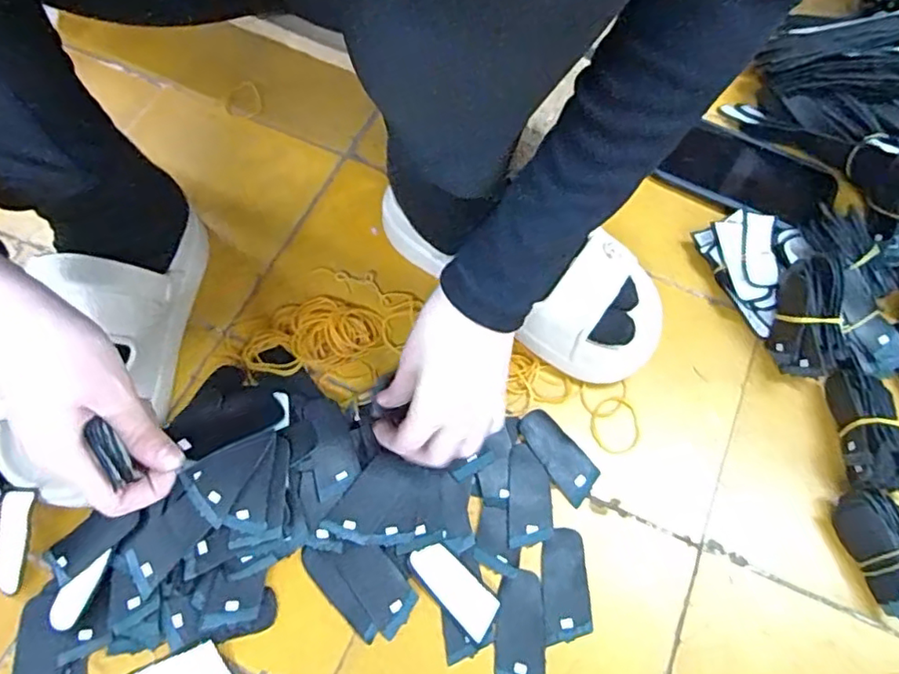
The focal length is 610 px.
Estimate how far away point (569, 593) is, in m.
0.422
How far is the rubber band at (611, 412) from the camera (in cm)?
47.8
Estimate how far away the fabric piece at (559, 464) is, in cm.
46.6
